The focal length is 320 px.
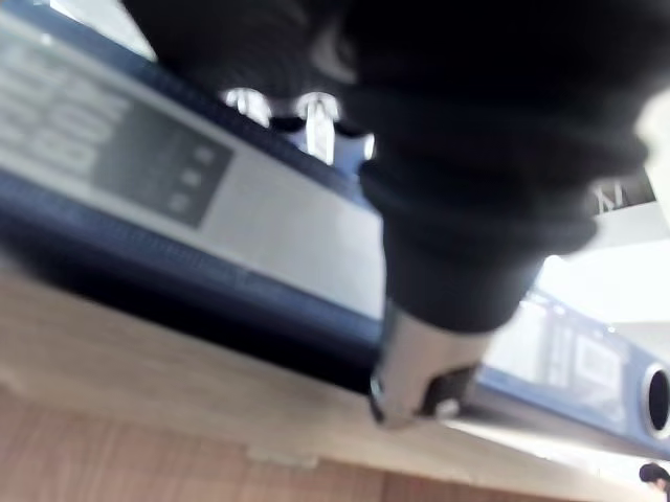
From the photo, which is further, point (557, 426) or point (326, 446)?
point (326, 446)

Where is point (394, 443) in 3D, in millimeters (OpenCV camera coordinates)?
(21, 77, 131)

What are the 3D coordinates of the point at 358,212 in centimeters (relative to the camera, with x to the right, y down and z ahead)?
(0.4, -1.2, 8.1)

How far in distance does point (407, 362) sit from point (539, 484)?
15.3cm

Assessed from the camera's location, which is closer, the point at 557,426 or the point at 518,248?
the point at 518,248

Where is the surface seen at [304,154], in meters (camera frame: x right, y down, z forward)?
(-0.009, -0.023, 0.071)

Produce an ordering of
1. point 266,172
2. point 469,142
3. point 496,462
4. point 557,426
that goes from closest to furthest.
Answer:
point 469,142
point 266,172
point 557,426
point 496,462

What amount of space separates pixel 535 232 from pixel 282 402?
0.087m

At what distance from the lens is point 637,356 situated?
0.106m

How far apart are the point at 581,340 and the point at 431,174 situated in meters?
0.084

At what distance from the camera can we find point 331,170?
2.96 inches

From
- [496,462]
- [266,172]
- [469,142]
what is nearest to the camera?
[469,142]

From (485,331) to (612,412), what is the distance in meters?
0.087

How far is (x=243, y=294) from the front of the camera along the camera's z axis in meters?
0.066

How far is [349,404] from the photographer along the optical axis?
0.098m

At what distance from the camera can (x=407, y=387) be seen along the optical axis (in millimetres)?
70

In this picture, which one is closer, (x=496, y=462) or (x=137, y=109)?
(x=137, y=109)

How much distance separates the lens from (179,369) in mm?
90

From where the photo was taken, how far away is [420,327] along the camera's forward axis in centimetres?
6.1

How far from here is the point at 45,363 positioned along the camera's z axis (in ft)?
0.277

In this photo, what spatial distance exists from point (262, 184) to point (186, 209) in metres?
0.016

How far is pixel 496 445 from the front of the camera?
121mm

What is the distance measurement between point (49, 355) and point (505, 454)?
0.159 metres
